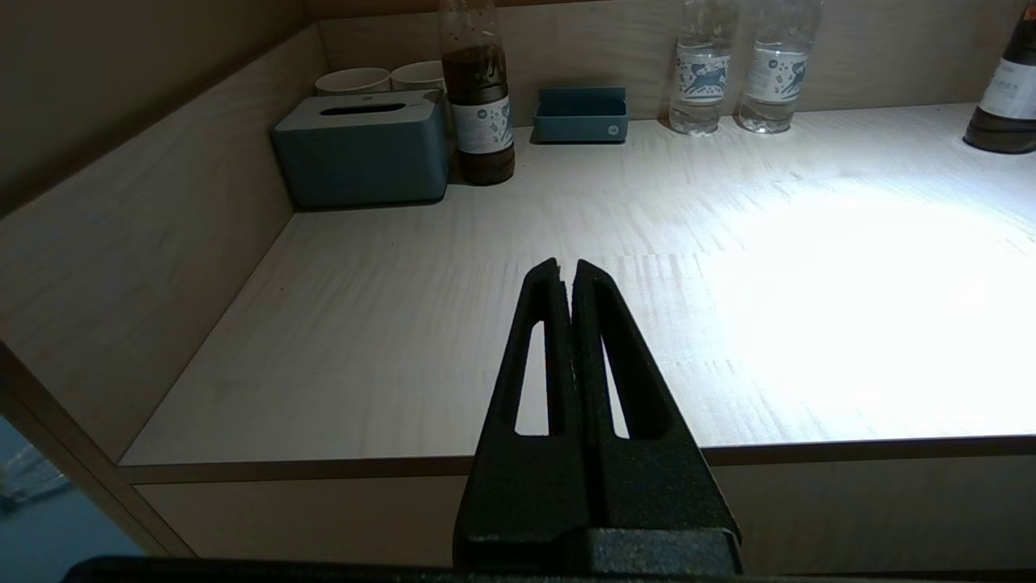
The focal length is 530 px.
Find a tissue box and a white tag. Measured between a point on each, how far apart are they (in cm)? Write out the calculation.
Tissue box: pixel (358, 142), depth ≈ 51.4 cm
White tag: pixel (480, 122), depth ≈ 54.0 cm
Difference in the image plane ≈ 12.1 cm
Depth difference = 54.0 - 51.4 = 2.6 cm
Total distance = √(difference in the image plane² + depth difference²) = √(12.1² + 2.6²) = 12.4 cm
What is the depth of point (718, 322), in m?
0.388
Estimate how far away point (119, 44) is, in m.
0.351
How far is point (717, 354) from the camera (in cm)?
36.3
